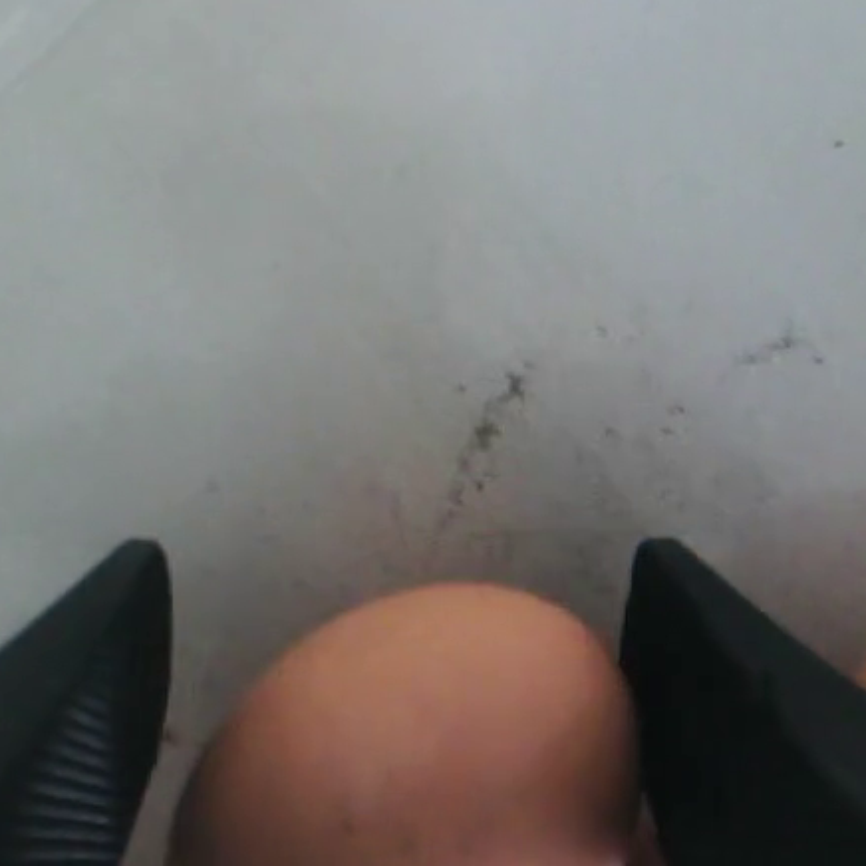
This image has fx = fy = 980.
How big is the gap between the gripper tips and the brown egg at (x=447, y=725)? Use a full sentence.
The separation between the fingertips and the brown egg at (x=447, y=725) measures 3.0 cm.
